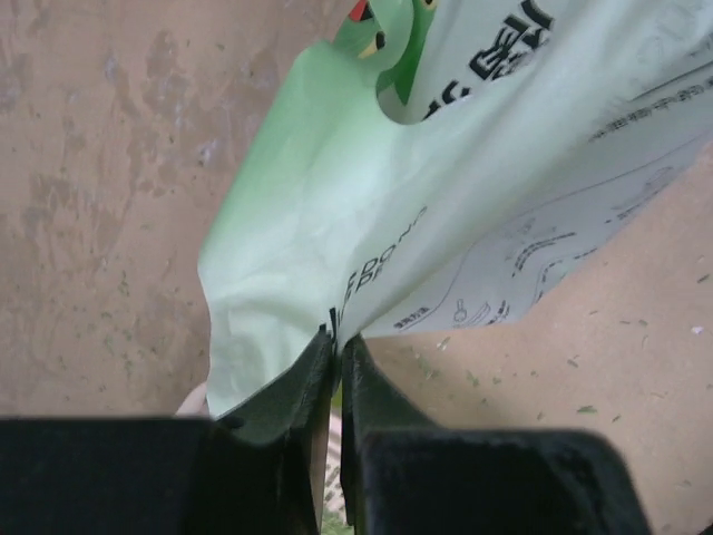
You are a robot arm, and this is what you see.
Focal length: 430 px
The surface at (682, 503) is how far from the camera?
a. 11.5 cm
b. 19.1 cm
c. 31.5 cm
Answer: c. 31.5 cm
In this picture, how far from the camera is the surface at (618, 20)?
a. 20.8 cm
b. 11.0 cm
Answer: b. 11.0 cm
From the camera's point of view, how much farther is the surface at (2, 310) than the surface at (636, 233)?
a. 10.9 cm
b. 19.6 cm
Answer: b. 19.6 cm
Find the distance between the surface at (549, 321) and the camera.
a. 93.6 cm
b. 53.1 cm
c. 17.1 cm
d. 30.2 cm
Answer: d. 30.2 cm
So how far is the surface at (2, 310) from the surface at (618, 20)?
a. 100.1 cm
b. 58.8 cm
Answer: b. 58.8 cm
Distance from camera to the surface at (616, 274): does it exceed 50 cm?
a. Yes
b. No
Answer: b. No
